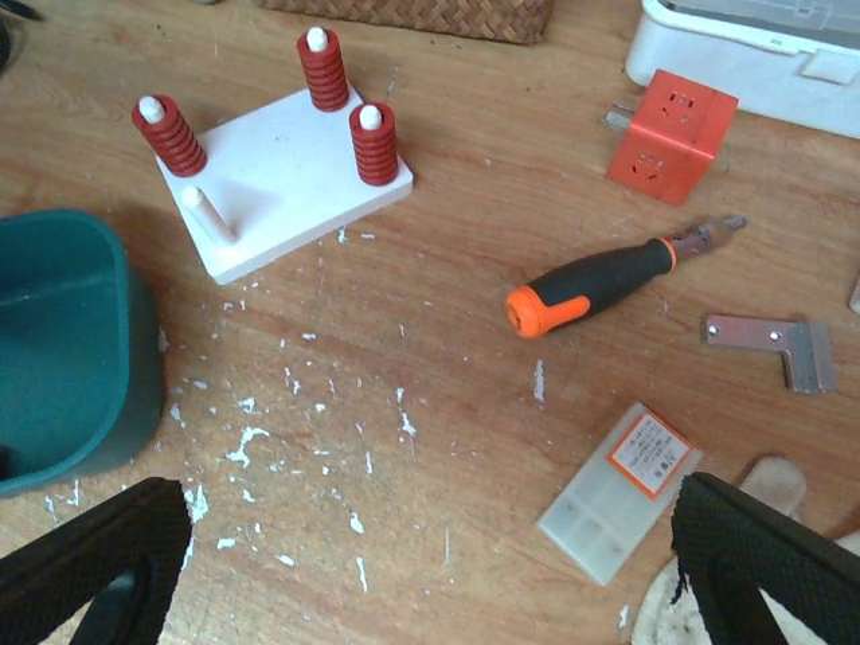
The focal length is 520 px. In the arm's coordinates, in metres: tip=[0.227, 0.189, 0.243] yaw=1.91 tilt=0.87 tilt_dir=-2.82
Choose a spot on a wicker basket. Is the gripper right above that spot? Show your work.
Wicker basket: pixel (508, 20)
Spot straight below the gripper: (432, 527)
Gap right in the picture: about 0.063 m
Gap up in the picture: about 0.371 m
Picture right, in the arm's axes = (cos(yaw), sin(yaw)) = (cos(1.91), sin(1.91)) = (-0.333, 0.943)
Picture up, in the arm's axes = (-sin(yaw), cos(yaw)) = (-0.943, -0.333)
Move = gap right * picture right + gap up * picture up = 0.063 * (-0.333, 0.943) + 0.371 * (-0.943, -0.333) = (-0.371, -0.064) m
Target = tip + move = (0.227, 0.189) + (-0.371, -0.064) = (-0.144, 0.125) m
Distance to move = sqrt((-0.371)^2 + (-0.064)^2) = 0.376 m
Lined up (within 0.02 m)? 0.376 >= 0.02, so no
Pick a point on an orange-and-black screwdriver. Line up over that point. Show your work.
Orange-and-black screwdriver: pixel (583, 288)
Spot straight below the gripper: (432, 527)
Gap right in the picture: about 0.095 m
Gap up in the picture: about 0.137 m
Picture right, in the arm's axes = (cos(yaw), sin(yaw)) = (cos(1.91), sin(1.91)) = (-0.333, 0.943)
Picture up, in the arm's axes = (-sin(yaw), cos(yaw)) = (-0.943, -0.333)
Move = gap right * picture right + gap up * picture up = 0.095 * (-0.333, 0.943) + 0.137 * (-0.943, -0.333) = (-0.161, 0.044) m
Target = tip + move = (0.227, 0.189) + (-0.161, 0.044) = (0.066, 0.233) m
Distance to move = sqrt((-0.161)^2 + 0.044^2) = 0.167 m
Lined up before moving (within 0.02 m)? 0.167 >= 0.02, so no
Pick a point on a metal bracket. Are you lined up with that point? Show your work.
Metal bracket: pixel (801, 341)
Spot straight below the gripper: (432, 527)
Gap right in the picture: about 0.239 m
Gap up in the picture: about 0.111 m
Picture right, in the arm's axes = (cos(yaw), sin(yaw)) = (cos(1.91), sin(1.91)) = (-0.333, 0.943)
Picture up, in the arm's axes = (-sin(yaw), cos(yaw)) = (-0.943, -0.333)
Move = gap right * picture right + gap up * picture up = 0.239 * (-0.333, 0.943) + 0.111 * (-0.943, -0.333) = (-0.184, 0.188) m
Target = tip + move = (0.227, 0.189) + (-0.184, 0.188) = (0.043, 0.377) m
Distance to move = sqrt((-0.184)^2 + 0.188^2) = 0.263 m
Lined up (within 0.02 m)? 0.263 >= 0.02, so no
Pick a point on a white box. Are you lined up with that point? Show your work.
White box: pixel (796, 74)
Spot straight below the gripper: (432, 527)
Gap right in the picture: about 0.262 m
Gap up in the picture: about 0.298 m
Picture right, in the arm's axes = (cos(yaw), sin(yaw)) = (cos(1.91), sin(1.91)) = (-0.333, 0.943)
Picture up, in the arm's axes = (-sin(yaw), cos(yaw)) = (-0.943, -0.333)
Move = gap right * picture right + gap up * picture up = 0.262 * (-0.333, 0.943) + 0.298 * (-0.943, -0.333) = (-0.368, 0.148) m
Target = tip + move = (0.227, 0.189) + (-0.368, 0.148) = (-0.141, 0.337) m
Distance to move = sqrt((-0.368)^2 + 0.148^2) = 0.397 m
Lined up (within 0.02 m)? 0.397 >= 0.02, so no
